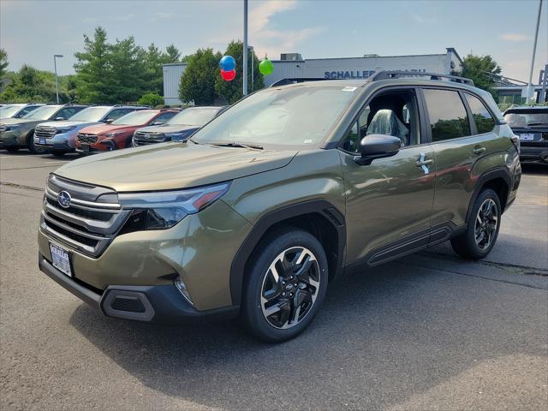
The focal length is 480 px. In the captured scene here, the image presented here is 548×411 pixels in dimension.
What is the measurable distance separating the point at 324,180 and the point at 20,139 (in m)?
16.0

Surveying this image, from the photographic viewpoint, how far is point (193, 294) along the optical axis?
2701 mm

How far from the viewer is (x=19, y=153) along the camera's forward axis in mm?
17078

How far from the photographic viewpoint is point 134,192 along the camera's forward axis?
2.70 metres

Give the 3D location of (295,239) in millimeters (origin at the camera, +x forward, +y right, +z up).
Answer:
(3188, 145, -225)

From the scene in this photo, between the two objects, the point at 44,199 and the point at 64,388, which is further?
the point at 44,199

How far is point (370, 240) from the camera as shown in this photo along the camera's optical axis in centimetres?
371

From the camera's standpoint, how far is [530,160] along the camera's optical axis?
40.0ft

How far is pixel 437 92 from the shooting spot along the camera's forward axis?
457 cm

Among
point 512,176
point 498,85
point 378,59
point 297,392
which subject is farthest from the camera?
point 498,85

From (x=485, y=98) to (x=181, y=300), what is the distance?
4215 millimetres

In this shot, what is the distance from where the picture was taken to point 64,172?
325 cm

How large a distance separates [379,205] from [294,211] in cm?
90

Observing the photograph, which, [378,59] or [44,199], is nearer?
[44,199]

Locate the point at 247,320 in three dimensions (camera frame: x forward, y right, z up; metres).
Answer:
(3.02, -0.17, -0.73)

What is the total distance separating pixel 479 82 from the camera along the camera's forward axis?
51.0 m

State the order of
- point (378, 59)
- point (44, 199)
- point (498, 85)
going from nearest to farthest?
point (44, 199), point (378, 59), point (498, 85)

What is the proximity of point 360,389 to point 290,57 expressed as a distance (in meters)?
43.8

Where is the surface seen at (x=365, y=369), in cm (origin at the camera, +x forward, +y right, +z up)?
(297, 57, -102)

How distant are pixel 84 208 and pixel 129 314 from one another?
0.69 m

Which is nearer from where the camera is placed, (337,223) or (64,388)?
(64,388)

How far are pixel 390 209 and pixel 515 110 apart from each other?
10.4m

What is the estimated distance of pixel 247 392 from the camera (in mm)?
2711
